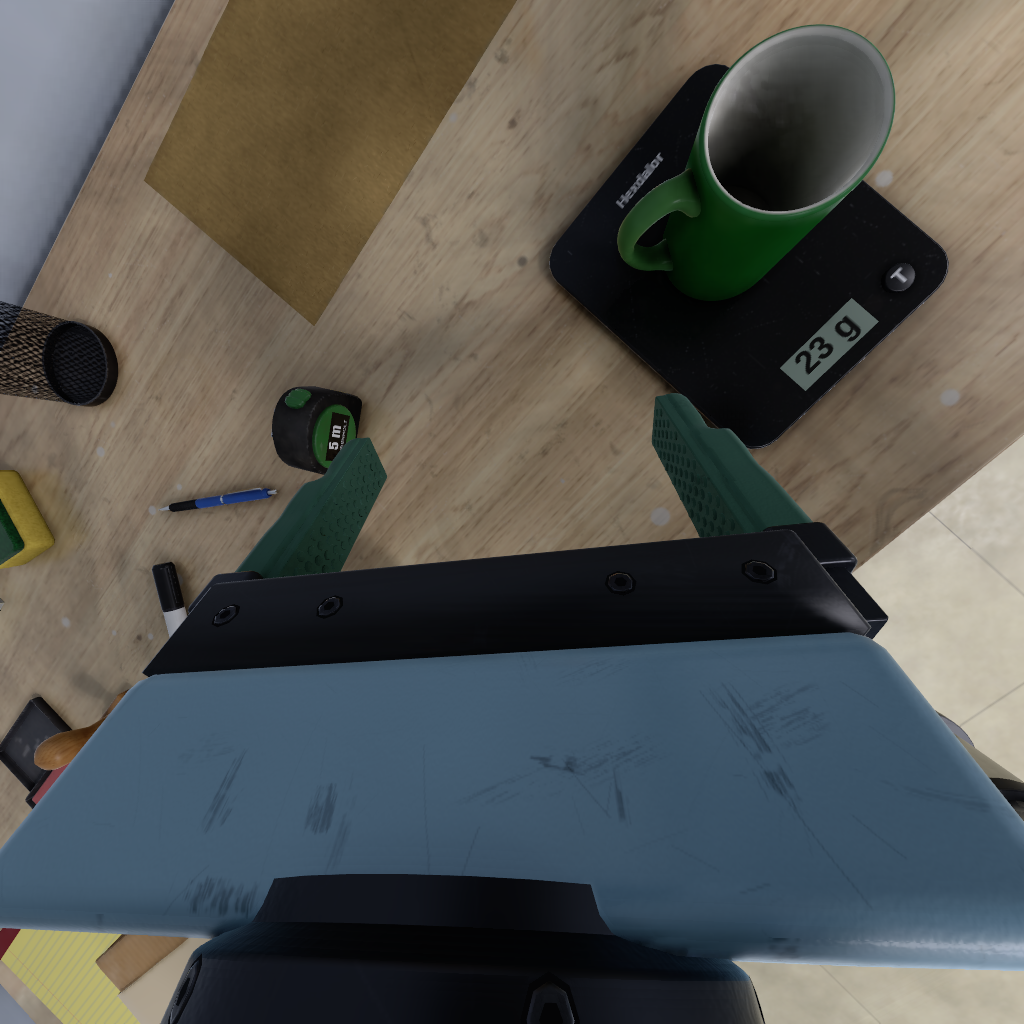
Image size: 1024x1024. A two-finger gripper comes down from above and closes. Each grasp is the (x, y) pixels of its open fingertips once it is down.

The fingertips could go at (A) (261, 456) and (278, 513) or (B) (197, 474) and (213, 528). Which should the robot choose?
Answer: B

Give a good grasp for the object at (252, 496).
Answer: [[214, 483], [221, 516]]

